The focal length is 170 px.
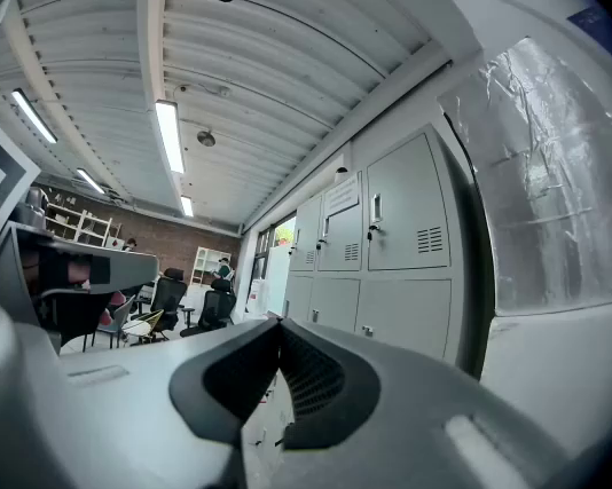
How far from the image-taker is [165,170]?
216.3 cm

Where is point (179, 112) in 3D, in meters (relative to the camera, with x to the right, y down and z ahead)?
(-1.359, -1.460, 1.296)

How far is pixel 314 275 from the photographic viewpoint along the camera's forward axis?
83.4 centimetres

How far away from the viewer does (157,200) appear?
3536 millimetres

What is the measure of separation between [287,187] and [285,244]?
1.156m

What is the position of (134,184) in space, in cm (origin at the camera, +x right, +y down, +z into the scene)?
(-390.0, -134.4, 271.2)

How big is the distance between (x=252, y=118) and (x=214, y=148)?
0.803m

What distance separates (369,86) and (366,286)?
157.4cm

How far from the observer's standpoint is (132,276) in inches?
3.68

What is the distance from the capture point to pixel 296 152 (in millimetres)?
2012

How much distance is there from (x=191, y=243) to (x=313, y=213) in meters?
4.645

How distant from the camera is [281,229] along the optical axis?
3.584 m

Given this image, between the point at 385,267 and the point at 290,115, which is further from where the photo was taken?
the point at 290,115

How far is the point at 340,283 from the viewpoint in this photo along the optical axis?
669 mm

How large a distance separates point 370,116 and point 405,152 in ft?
3.536

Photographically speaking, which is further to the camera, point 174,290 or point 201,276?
point 201,276

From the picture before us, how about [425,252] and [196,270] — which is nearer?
[425,252]

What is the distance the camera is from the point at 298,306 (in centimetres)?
89.1

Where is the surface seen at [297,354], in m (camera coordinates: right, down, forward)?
(-0.003, 0.057, 0.082)

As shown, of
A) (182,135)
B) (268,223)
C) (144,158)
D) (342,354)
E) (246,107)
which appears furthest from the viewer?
(268,223)

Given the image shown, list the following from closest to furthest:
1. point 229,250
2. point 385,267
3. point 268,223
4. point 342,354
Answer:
point 342,354 < point 385,267 < point 268,223 < point 229,250

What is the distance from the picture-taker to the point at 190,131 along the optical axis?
5.190 ft

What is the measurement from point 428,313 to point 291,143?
6.760 feet
